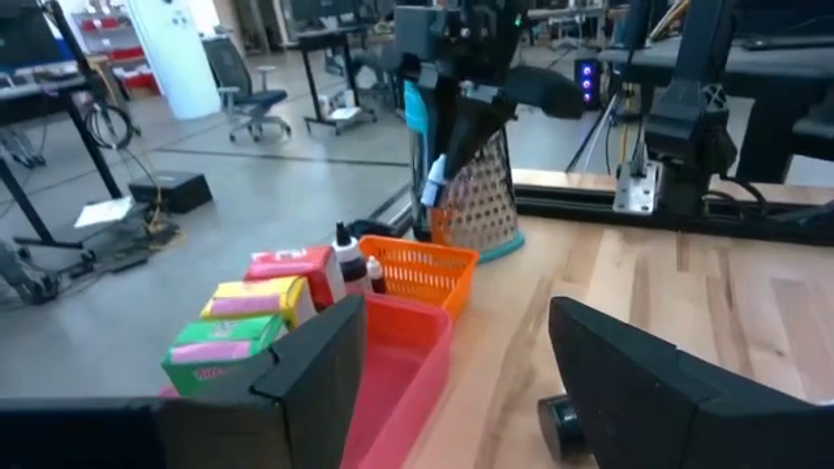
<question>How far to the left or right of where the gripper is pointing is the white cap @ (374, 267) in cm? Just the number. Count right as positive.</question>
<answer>-6.4</answer>
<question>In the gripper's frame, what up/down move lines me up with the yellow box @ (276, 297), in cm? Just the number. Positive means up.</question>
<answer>-9.4</answer>
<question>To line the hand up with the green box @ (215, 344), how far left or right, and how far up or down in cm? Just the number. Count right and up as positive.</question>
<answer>[-14.6, -10.6]</answer>
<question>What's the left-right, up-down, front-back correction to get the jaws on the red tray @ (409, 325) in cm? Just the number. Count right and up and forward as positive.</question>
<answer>[-2.1, -15.8, 25.1]</answer>
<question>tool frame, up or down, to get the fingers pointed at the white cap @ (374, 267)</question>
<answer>down</answer>
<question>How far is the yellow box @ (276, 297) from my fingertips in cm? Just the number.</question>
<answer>23.7</answer>
